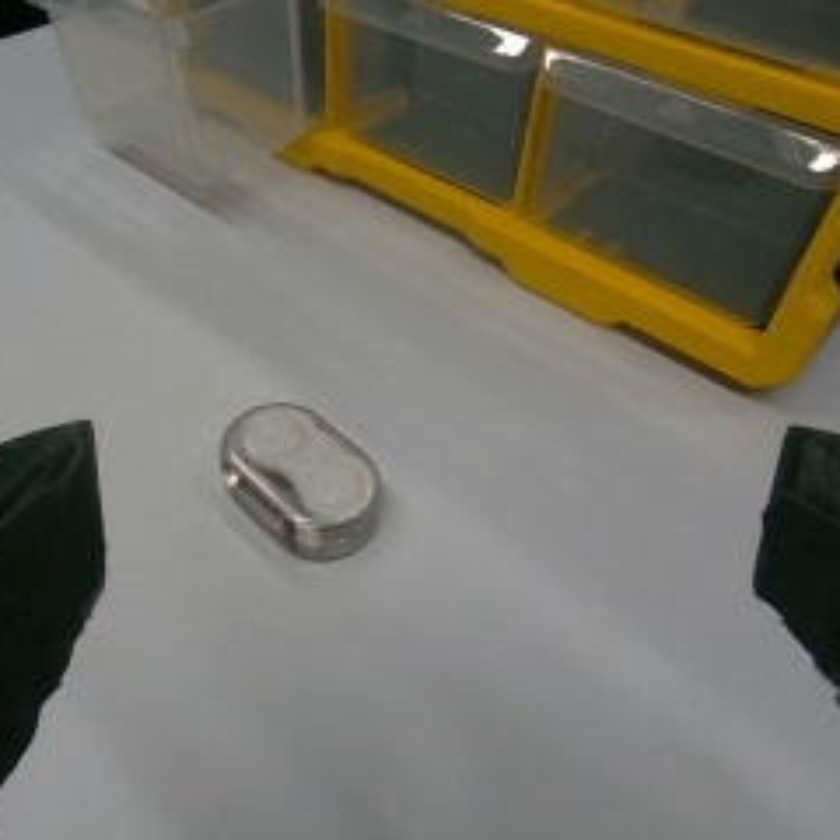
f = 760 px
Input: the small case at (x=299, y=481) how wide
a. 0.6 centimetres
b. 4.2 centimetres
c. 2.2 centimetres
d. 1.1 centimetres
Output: b
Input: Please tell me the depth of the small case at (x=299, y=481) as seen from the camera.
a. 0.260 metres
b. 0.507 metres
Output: a
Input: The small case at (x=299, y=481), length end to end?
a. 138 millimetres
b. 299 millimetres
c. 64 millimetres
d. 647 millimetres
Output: c
